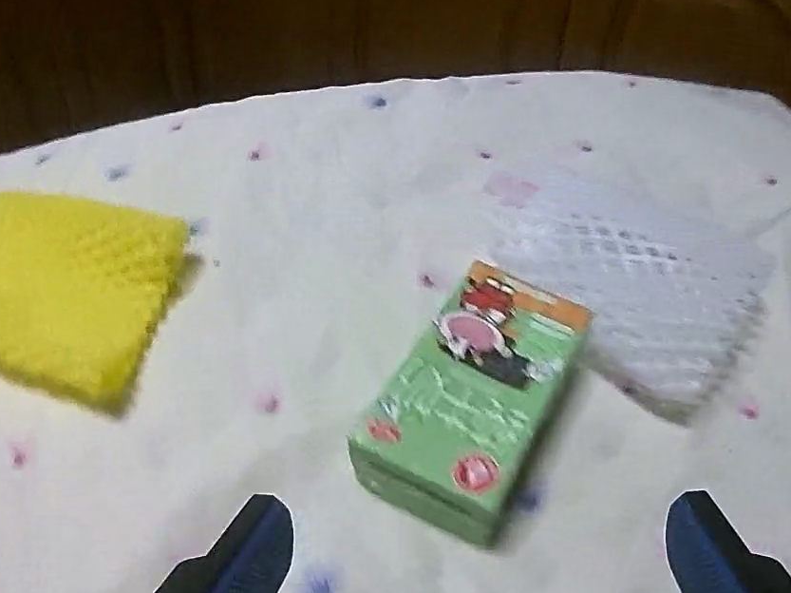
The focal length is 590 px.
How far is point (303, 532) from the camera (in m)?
0.176
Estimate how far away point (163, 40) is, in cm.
103.4
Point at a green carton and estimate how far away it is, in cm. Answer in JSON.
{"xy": [471, 400], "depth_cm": 18.0}
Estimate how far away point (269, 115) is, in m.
0.311
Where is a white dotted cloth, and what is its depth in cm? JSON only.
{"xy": [332, 176], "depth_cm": 28.1}
